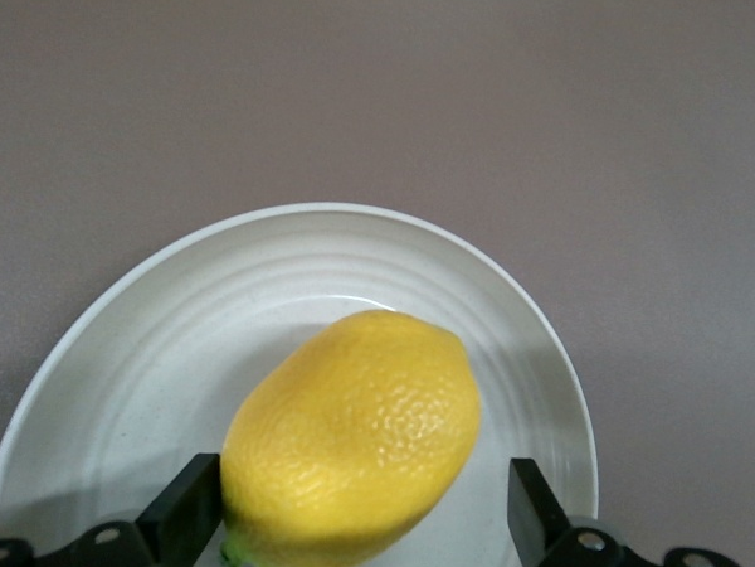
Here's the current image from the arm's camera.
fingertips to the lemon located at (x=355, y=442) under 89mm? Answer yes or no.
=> yes
